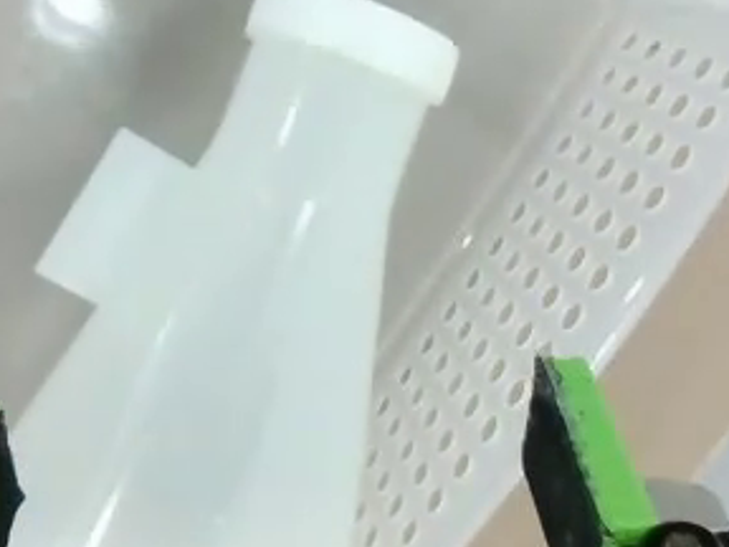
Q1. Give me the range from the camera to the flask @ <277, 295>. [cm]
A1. around 21.1 centimetres

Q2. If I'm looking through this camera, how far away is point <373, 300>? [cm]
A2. around 22.8 centimetres

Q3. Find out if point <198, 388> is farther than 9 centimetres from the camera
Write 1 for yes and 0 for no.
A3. 1

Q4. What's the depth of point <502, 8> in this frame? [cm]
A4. around 25.9 centimetres

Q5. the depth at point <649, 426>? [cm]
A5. around 33.0 centimetres

